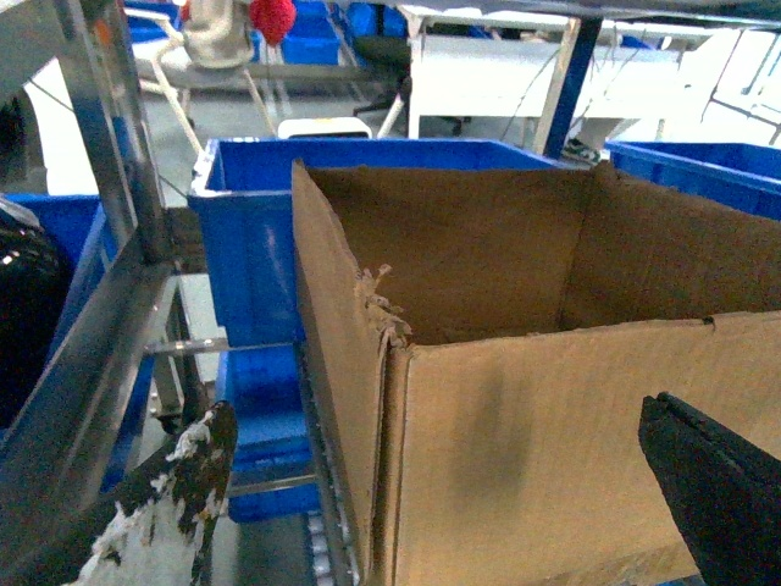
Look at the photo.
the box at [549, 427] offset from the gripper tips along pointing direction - 0.070 metres.
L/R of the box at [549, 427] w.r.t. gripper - Right.
